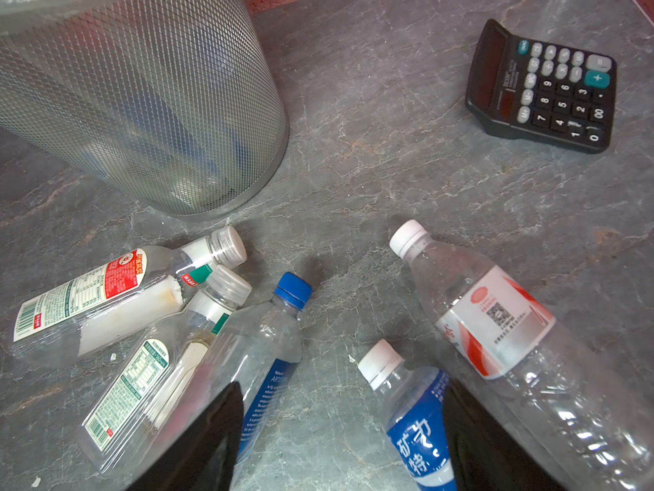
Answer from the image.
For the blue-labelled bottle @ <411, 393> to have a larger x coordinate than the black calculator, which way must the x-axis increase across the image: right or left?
left
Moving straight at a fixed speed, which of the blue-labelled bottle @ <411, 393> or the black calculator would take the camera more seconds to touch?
the black calculator
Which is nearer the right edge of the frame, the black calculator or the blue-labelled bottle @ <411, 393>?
the black calculator
